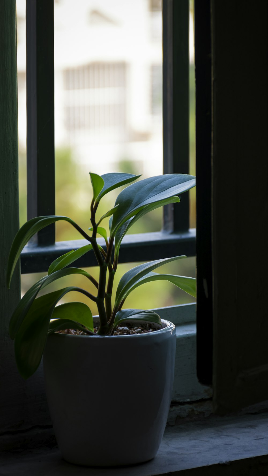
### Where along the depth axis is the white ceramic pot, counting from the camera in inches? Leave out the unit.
26.5

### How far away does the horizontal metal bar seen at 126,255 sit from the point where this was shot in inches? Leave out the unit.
37.6

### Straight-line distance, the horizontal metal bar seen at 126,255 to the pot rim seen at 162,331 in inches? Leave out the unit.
10.6

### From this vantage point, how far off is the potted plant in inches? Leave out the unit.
26.4

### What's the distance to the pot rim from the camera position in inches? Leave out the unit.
27.4

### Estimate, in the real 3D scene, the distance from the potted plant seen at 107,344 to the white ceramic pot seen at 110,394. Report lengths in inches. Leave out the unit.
1.9

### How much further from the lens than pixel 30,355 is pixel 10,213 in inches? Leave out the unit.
4.1

